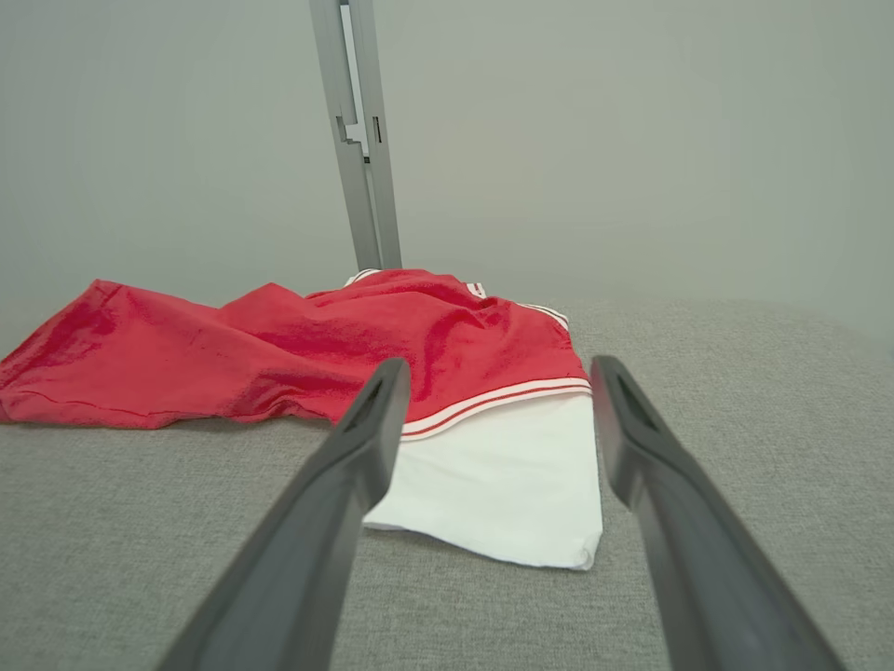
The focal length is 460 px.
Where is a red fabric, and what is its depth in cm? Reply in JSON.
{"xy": [142, 360], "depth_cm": 32.2}
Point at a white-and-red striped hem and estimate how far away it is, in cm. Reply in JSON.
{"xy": [431, 425], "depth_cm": 28.1}
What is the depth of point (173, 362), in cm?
31.4
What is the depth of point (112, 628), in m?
0.192
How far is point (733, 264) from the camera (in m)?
0.752
